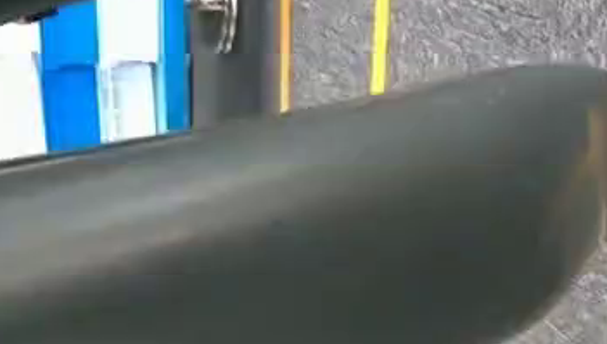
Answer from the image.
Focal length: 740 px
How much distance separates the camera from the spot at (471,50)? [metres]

0.831 m.

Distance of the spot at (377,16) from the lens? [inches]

39.9 in.

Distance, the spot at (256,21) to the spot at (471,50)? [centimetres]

67.6 cm.

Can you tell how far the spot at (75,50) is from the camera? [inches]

56.2 in.

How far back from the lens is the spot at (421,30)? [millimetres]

919 mm.

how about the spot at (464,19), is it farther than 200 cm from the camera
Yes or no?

No.

